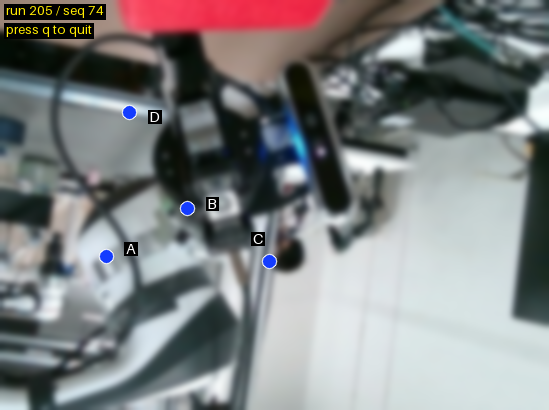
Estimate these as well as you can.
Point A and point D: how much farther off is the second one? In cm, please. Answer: By about 139.2 cm.
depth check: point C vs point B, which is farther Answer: Farther: point C
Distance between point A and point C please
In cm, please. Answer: About 84.8 cm, straight-line.
